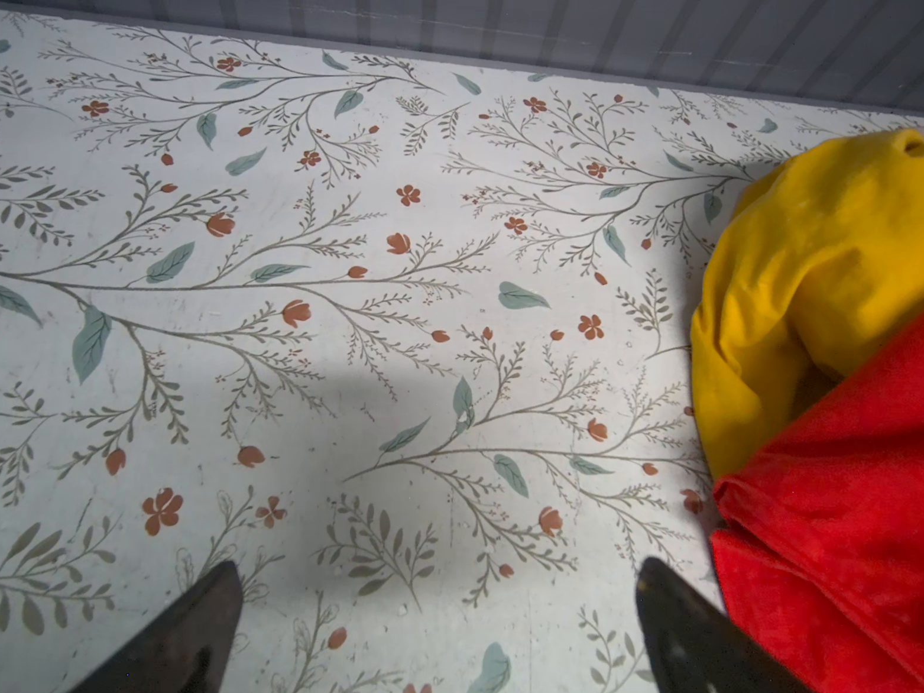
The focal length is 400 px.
Would the big bright red garment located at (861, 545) remain out ahead of the end effector after it moves 70 mm forward? (yes/no)
Answer:
No.
Would the hand remain short of the cloth located at (865, 225) following a 200 mm forward move along its axis? (yes/no)
Answer:
No.
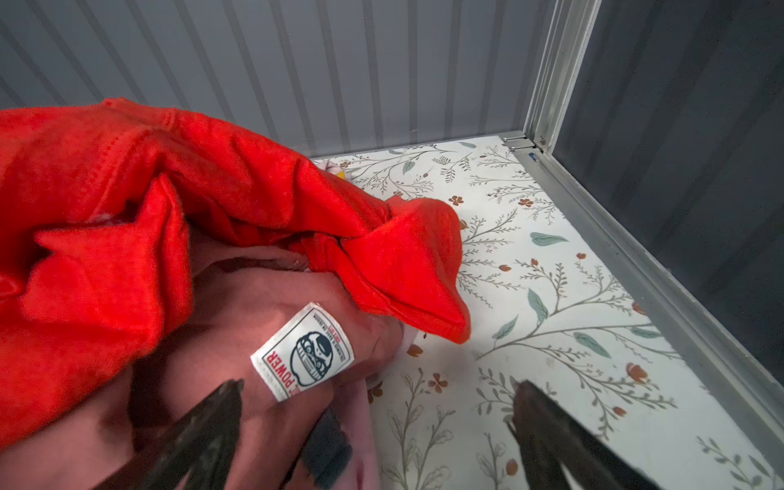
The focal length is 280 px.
Would the white label remain out ahead of the end effector after it moves 14 mm forward? (yes/no)
Answer:
Yes.
Would the hand remain short of the big bright red garment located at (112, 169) following a 50 mm forward move along its axis? (yes/no)
Answer:
No.
